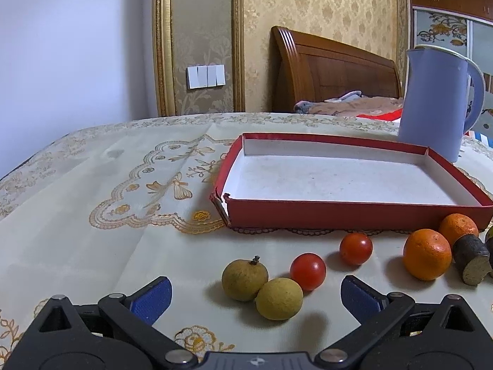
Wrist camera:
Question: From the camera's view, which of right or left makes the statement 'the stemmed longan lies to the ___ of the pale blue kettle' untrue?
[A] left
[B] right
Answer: [B] right

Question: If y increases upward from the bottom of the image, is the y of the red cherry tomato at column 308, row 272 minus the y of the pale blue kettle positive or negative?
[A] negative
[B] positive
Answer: [A] negative

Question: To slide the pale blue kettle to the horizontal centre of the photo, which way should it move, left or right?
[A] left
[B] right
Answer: [A] left

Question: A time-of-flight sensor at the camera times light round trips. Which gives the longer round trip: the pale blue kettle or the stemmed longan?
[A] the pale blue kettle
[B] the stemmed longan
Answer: [A] the pale blue kettle

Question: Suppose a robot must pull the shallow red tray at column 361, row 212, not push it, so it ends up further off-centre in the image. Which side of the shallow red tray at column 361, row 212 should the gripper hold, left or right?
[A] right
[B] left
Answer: [A] right

